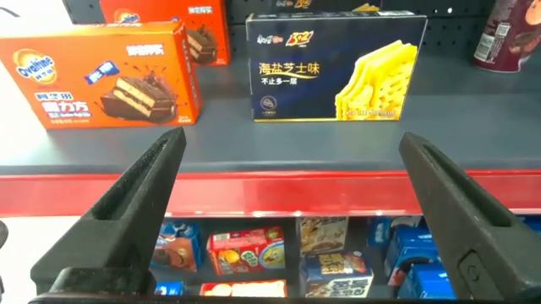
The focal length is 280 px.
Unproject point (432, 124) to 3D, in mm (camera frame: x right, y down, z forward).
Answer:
(178, -34, 303)

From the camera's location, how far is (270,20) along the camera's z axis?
24.2 centimetres

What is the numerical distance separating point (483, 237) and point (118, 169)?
27.4 cm

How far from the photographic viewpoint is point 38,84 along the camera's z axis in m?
0.28

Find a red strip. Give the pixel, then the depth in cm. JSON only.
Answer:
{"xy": [279, 190], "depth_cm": 24.9}

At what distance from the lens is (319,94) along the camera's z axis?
0.28m

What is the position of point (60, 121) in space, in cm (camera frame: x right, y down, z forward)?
(-23.9, -3.9, 31.0)

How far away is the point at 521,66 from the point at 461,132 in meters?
0.23

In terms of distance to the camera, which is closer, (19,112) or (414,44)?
(414,44)

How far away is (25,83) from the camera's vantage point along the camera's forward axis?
28.1cm

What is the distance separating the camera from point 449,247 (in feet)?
0.29

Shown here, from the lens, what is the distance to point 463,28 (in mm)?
459

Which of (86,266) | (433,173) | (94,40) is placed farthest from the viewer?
(94,40)

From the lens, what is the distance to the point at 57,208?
26.7 cm

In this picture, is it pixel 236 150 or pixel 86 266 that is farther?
pixel 236 150

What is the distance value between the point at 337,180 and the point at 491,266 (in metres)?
0.17

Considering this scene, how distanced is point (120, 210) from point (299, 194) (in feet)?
0.60

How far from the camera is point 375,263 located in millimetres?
597
